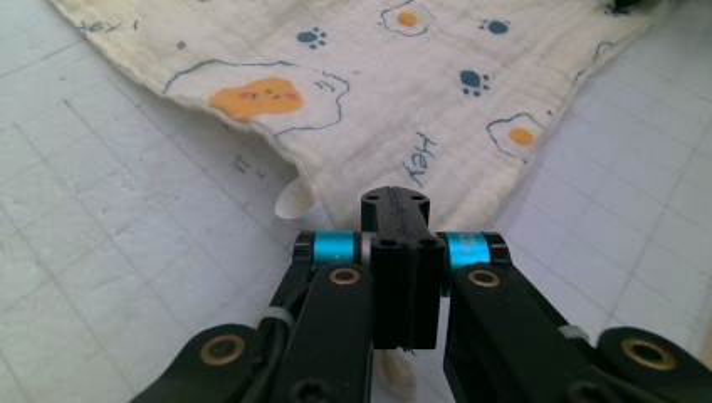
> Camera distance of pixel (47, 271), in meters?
0.12 m
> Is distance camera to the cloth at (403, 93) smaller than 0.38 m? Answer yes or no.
yes
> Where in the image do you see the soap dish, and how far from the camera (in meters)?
No soap dish in view, so I can't say.
